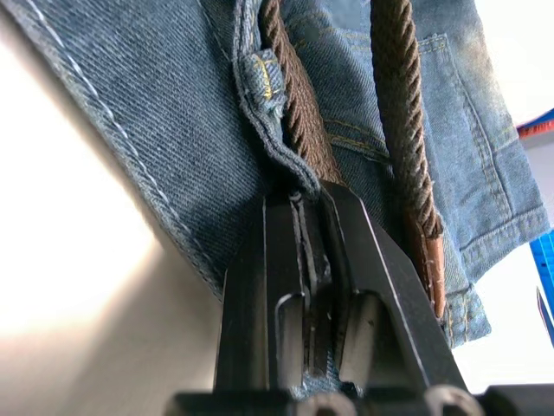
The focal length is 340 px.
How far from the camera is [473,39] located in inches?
10.40

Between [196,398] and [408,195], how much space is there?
0.083 m

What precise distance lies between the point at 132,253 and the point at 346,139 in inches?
3.37

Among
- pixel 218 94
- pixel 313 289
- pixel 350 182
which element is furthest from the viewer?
pixel 350 182

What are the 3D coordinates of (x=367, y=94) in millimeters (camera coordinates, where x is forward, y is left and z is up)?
(130, -34, 42)

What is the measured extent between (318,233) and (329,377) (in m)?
0.031

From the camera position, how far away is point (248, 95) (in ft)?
0.283

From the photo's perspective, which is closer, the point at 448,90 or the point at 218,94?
the point at 218,94

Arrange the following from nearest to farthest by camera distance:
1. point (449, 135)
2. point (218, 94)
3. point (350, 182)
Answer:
point (218, 94), point (350, 182), point (449, 135)

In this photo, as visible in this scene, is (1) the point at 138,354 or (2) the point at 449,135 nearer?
(1) the point at 138,354

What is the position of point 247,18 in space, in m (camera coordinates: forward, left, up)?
(0.085, 0.008, 0.047)

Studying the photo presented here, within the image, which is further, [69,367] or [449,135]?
[449,135]

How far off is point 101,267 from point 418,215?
0.280 feet

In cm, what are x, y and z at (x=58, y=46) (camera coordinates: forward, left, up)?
(6.5, 4.2, 3.1)

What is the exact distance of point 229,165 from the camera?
8.6 centimetres

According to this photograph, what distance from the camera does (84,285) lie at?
0.067 metres

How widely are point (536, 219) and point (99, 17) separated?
296 millimetres

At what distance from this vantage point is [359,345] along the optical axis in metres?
0.063

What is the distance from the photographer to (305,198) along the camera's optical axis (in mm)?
83

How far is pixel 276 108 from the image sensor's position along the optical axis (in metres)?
0.086

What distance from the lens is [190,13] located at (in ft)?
0.272

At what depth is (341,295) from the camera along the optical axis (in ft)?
0.198
